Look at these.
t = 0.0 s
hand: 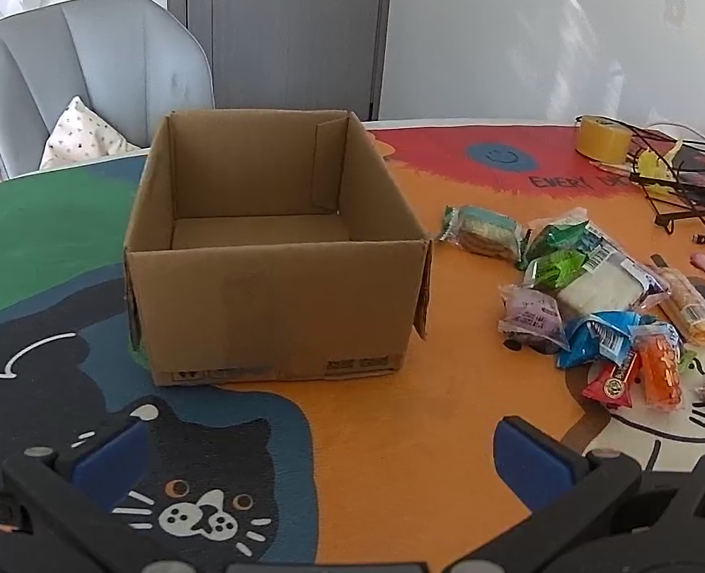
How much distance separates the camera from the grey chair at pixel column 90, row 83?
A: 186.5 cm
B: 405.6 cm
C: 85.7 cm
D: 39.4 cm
C
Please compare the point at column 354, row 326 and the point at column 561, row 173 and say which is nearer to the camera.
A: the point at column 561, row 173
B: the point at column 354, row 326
B
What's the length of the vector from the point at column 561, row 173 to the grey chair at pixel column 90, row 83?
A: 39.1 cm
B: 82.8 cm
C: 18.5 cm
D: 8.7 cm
B
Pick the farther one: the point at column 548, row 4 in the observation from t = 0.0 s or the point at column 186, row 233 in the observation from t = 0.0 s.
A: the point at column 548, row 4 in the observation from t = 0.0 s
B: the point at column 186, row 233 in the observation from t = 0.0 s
A
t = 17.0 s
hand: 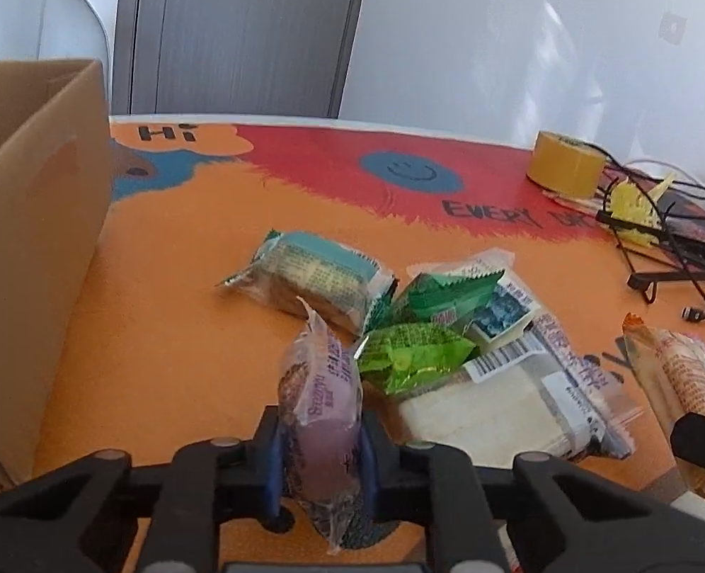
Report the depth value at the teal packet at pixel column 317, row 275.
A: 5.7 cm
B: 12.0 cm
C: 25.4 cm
C
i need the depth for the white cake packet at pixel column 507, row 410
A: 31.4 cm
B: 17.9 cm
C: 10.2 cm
B
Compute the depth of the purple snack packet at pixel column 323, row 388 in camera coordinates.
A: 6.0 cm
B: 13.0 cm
B
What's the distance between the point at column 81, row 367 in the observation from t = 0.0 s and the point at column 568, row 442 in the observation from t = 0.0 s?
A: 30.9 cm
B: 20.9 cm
A
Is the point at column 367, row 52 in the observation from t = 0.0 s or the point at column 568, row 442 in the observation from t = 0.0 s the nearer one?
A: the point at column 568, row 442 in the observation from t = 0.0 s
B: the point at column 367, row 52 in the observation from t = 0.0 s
A
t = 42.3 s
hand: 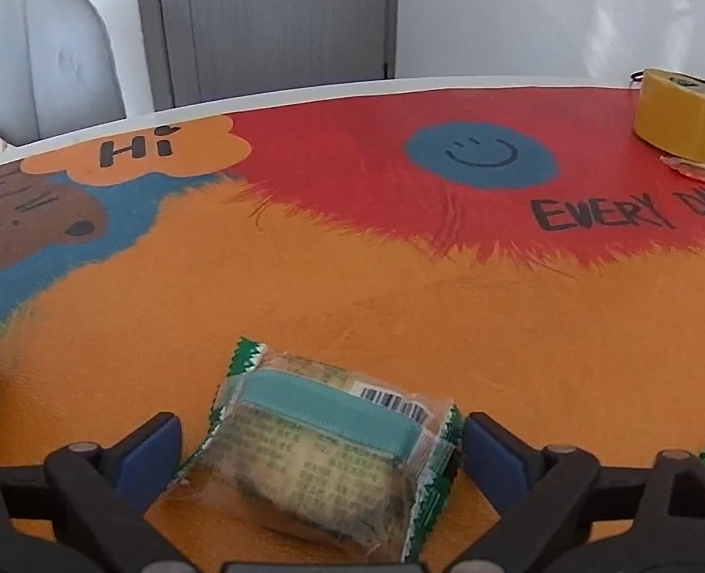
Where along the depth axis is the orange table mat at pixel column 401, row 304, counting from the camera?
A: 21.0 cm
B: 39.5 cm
A
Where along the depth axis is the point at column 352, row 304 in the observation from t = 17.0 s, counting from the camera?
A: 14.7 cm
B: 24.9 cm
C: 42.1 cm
B
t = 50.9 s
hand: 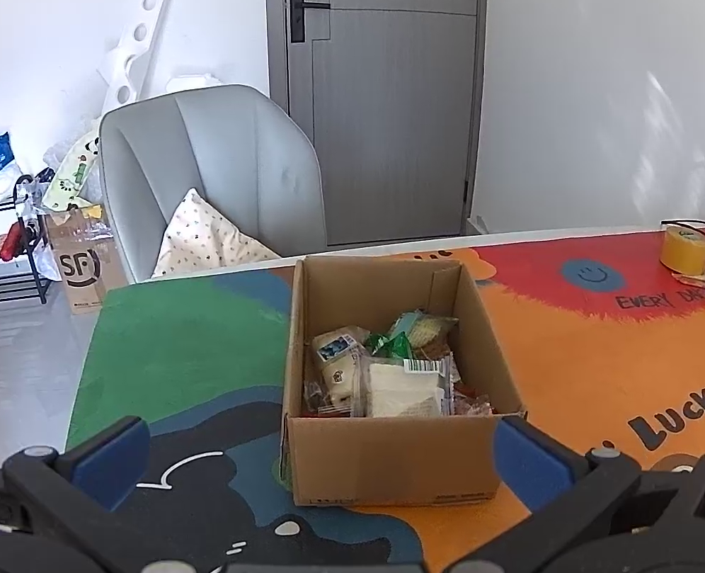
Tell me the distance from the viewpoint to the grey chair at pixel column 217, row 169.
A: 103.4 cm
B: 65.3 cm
A
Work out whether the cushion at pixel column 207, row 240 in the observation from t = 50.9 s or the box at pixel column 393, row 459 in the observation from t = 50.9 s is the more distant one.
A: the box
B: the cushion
B
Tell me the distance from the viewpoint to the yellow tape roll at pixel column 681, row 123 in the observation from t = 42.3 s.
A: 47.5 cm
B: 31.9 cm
B
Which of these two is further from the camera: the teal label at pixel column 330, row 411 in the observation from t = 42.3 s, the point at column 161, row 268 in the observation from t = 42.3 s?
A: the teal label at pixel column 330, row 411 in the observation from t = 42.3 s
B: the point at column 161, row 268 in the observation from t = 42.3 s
B
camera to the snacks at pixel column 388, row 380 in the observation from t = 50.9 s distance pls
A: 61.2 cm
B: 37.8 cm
B
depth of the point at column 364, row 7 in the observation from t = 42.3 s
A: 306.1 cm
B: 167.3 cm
B
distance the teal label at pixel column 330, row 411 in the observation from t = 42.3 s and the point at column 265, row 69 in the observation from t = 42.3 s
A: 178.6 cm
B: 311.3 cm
A
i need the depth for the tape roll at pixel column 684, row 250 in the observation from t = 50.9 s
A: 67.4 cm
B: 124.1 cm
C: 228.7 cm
A
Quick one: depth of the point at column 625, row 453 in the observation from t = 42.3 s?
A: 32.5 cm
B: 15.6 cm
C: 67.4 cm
B
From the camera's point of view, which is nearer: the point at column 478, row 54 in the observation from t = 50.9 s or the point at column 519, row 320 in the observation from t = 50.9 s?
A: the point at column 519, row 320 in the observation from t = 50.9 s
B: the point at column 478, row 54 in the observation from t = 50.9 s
A
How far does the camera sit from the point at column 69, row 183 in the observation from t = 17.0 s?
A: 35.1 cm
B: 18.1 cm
B
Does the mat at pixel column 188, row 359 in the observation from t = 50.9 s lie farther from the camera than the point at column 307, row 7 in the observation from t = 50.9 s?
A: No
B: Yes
A
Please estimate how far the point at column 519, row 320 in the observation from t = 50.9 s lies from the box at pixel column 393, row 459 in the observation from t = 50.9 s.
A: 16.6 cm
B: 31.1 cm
B
